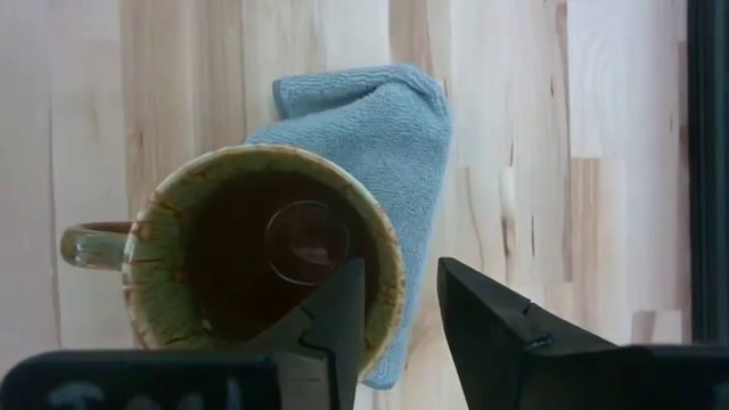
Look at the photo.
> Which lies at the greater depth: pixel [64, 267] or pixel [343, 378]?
Pixel [64, 267] is the more distant one.
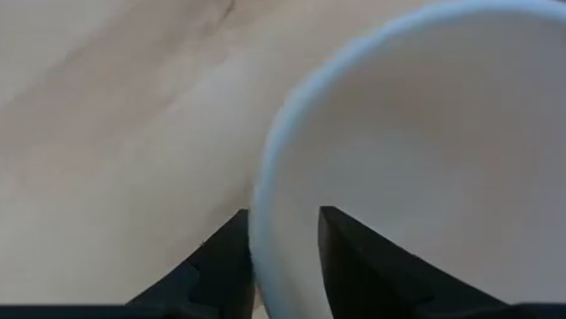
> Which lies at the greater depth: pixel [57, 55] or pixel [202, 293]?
Pixel [57, 55] is the more distant one.
